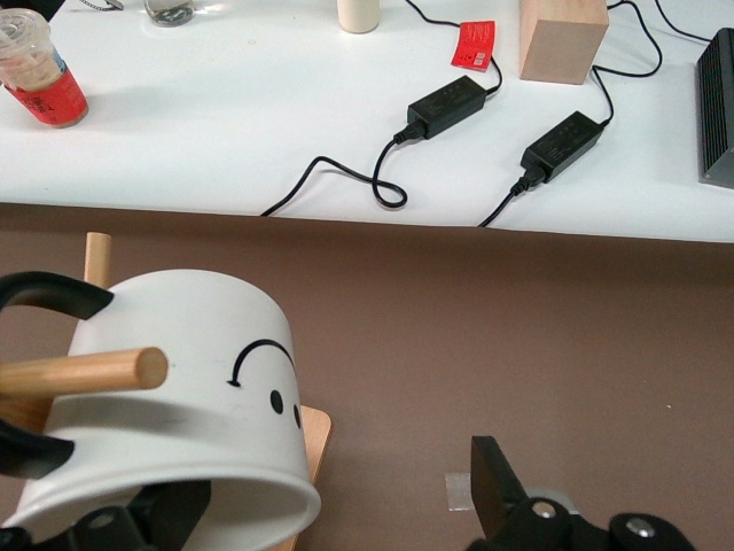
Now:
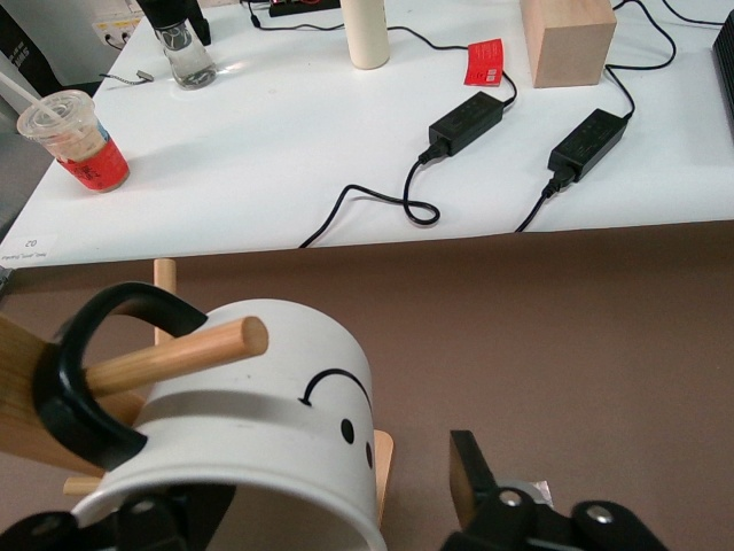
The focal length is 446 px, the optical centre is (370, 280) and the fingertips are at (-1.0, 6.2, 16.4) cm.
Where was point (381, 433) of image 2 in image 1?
[319, 412]
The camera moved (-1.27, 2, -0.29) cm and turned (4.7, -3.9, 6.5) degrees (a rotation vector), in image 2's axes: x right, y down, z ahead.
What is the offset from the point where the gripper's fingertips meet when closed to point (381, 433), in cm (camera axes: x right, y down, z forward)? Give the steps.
Match in image 1: (319, 412)
Lens distortion: small
Without the rotation = (319, 412) rotated by (-4.7, 3.9, -6.5) degrees = (366, 456)
Parallax in y = 456 - 433 = 23 px
Pixels from centre = 456 - 280 = 176 px
Depth = (focal length × move down - pixels from centre × move ahead) / parallax = (446 × 2 - 176 × (-0.29)) / 23 = (892 - (-51.04)) / 23 = 943.04 / 23 = 41.0 cm
Right of the camera = (x - centre x) × depth / focal length = (381 - 370) × 41.0 / 446 = 1.0 cm
Down from the camera = (y - centre y) × depth / focal length = (433 - 280) × 41.0 / 446 = 14.1 cm
Offset = (right, down, depth) - fingertips = (1.0, 14.1, 41.0) - (-1.0, 6.2, 16.4) = (2.0, 7.9, 24.6) cm
Between the fingers? no
